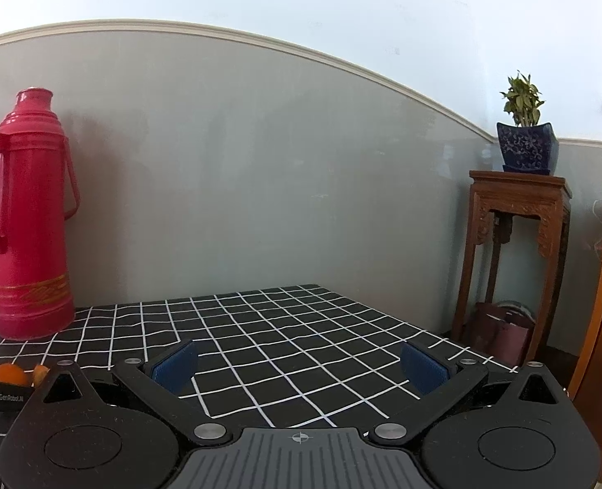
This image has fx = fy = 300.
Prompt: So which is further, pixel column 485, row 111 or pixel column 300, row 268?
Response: pixel column 485, row 111

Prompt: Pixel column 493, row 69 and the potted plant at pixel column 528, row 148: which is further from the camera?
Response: pixel column 493, row 69

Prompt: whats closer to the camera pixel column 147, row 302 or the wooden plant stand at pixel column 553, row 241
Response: pixel column 147, row 302

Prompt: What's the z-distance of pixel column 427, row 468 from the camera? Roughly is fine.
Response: 41 mm

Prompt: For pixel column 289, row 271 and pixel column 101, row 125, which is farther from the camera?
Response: pixel column 289, row 271

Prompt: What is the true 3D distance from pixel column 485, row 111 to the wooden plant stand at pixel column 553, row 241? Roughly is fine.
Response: 725 mm

